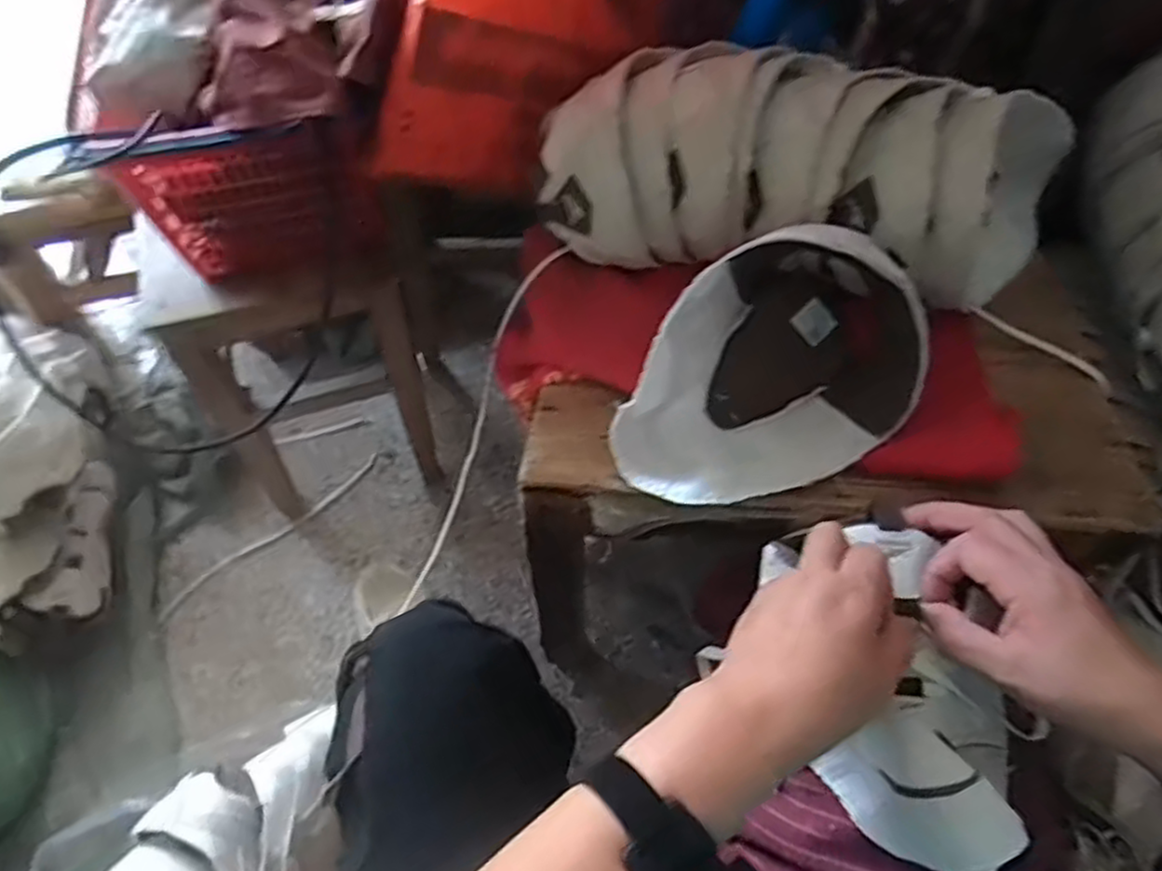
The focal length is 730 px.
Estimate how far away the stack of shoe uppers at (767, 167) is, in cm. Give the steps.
Opposite edges: (543, 134), (1041, 197)
Physical size ≈ 37.2 cm
Size in pixels = √((1041 − 543)² + (197 − 134)²) = 502 px
Depth = focal length × physical size ÷ size in pixels = 730 × 37.2 ÷ 502 = 54.1 cm
